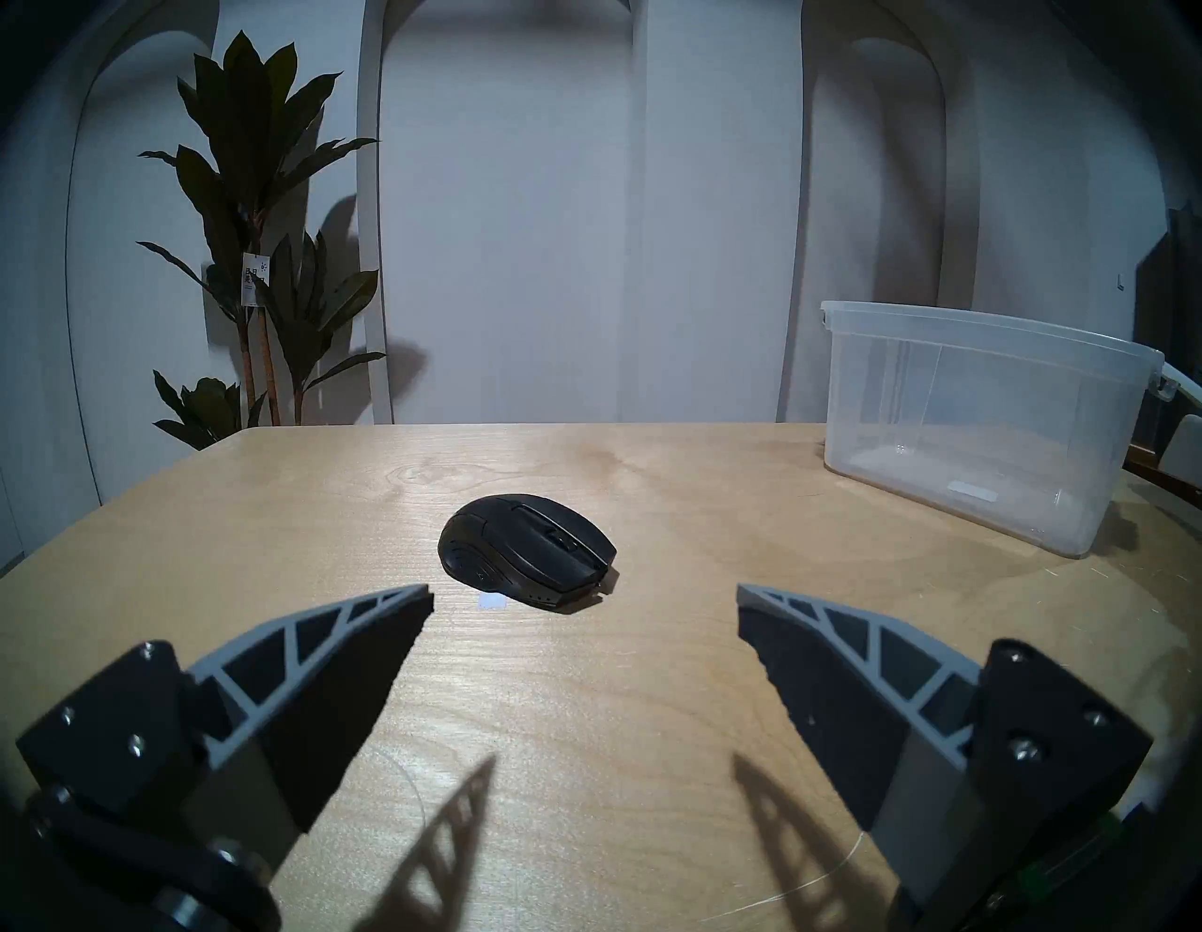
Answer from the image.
What's the minimum gripper opening that fits around the black mouse? Reply in plain English.

The width across the black mouse works out to 0.062 m.

I'd like the distance from the camera to the storage container. Reply in plain English.

The storage container is at a depth of 0.309 m.

Quick one: depth of the black mouse? Reply in plain English.

The camera's distance to the black mouse comes out to 0.237 m.

